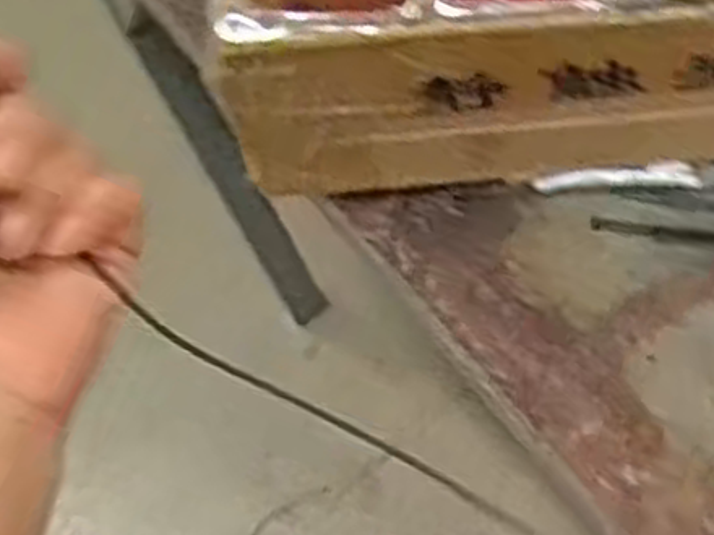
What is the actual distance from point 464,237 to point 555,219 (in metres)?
0.04

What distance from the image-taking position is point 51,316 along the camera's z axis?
369mm

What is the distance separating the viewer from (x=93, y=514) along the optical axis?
120.6 centimetres

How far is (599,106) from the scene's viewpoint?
20.51 inches

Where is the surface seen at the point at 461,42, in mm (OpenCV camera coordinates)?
(45, -98, 500)

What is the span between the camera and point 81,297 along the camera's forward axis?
0.38 metres

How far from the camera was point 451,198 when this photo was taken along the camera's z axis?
1.871 feet

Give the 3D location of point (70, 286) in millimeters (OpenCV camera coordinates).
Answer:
(-82, 5, 379)

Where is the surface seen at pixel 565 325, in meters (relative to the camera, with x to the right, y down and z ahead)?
(0.094, 0.027, 0.516)

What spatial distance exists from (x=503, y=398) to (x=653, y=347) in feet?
0.23

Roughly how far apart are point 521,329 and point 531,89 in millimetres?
109

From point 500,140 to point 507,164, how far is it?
0.053 feet

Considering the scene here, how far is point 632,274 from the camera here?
20.62 inches

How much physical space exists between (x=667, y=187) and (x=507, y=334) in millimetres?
110

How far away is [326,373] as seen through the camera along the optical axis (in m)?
1.31

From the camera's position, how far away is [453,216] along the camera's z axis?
56.4 centimetres

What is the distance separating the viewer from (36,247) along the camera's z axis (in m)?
0.39
